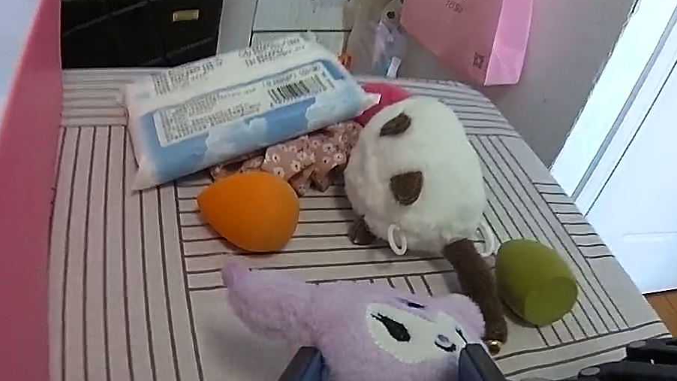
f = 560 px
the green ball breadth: 5 cm
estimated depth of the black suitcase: 82 cm
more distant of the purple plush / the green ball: The green ball
